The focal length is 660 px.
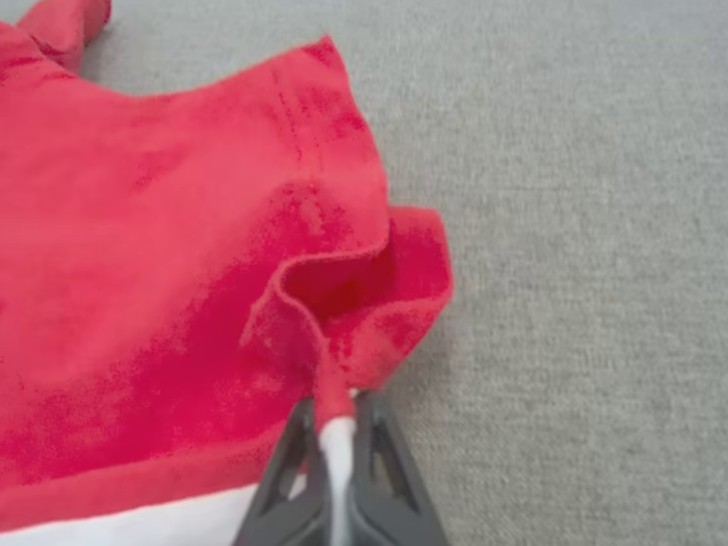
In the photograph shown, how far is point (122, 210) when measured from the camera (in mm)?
167

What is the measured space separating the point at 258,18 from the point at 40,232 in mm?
157

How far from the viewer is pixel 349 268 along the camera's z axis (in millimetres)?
132

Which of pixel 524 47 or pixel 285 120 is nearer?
pixel 285 120

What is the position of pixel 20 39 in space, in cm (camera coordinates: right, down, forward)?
(-10.5, -7.1, 21.5)

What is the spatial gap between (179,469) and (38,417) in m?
0.035

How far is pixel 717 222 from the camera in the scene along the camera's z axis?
160mm

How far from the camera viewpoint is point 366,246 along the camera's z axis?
0.134m

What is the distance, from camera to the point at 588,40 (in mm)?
236

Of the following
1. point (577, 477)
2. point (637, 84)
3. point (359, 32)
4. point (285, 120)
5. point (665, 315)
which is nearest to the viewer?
point (577, 477)

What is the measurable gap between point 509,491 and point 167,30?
24.3cm

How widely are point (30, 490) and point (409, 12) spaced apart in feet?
0.727

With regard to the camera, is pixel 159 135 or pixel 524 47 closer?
pixel 159 135

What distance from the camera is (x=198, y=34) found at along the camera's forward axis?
0.906ft

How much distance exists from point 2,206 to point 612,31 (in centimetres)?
20.1

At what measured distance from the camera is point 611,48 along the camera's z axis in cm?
23.0

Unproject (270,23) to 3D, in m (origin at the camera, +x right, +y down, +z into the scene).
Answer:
(-0.037, -0.096, 0.277)

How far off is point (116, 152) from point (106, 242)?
3.4cm

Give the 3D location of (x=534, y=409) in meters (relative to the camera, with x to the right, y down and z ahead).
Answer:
(0.033, 0.026, 0.126)

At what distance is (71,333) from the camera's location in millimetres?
140

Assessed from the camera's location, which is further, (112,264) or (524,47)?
(524,47)

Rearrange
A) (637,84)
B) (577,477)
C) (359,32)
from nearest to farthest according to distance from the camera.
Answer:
(577,477), (637,84), (359,32)

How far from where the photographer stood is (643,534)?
0.105 meters
